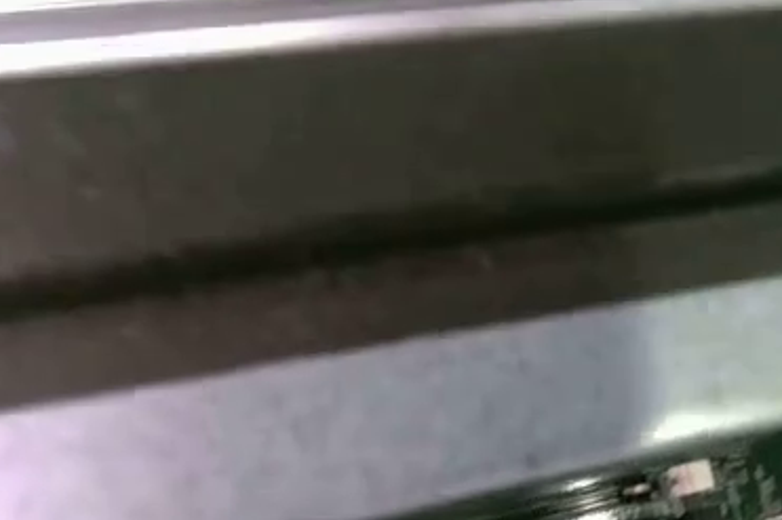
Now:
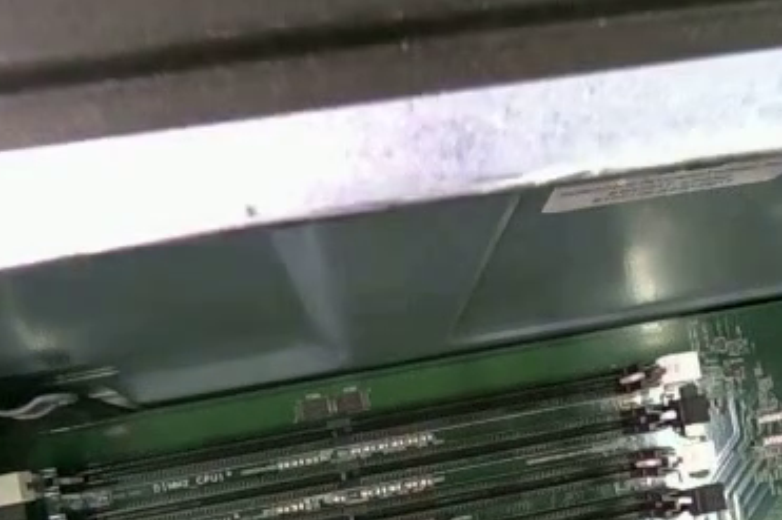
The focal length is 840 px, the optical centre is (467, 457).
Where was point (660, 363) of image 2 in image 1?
[670, 474]
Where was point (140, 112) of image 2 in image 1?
[362, 318]
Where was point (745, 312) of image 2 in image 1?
hidden
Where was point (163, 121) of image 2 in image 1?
[397, 330]
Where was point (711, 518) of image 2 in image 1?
out of view
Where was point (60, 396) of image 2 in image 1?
out of view
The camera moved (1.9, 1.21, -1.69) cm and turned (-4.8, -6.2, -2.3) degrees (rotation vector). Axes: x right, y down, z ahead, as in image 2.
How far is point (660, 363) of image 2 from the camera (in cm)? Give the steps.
Match in image 1: (670, 474)
Lens distortion: small
Without the rotation = (670, 474) rotated by (4.8, 6.2, 2.3) degrees = (770, 413)
Shift in x = 770 − 660 = 110 px
Pixels from centre = 770 − 467 = 303 px
Depth = (focal length × move right − pixels from centre × move ahead) ÷ shift = (840 × 1.9 − 303 × (-1.69)) ÷ 110 = (1596 − (-512.07)) ÷ 110 = 2108.07 ÷ 110 = 19.2 cm
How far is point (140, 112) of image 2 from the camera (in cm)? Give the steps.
Match in image 1: (362, 318)
Lens distortion: small
Without the rotation = (362, 318) rotated by (4.8, 6.2, 2.3) degrees = (460, 243)
Shift in x = 460 − 140 = 320 px
Pixels from centre = 460 − 467 = -7 px
Depth = (focal length × move right − pixels from centre × move ahead) ÷ shift = (840 × 1.9 − (-7) × (-1.69)) ÷ 320 = (1596 − 11.83) ÷ 320 = 1584.17 ÷ 320 = 5.0 cm
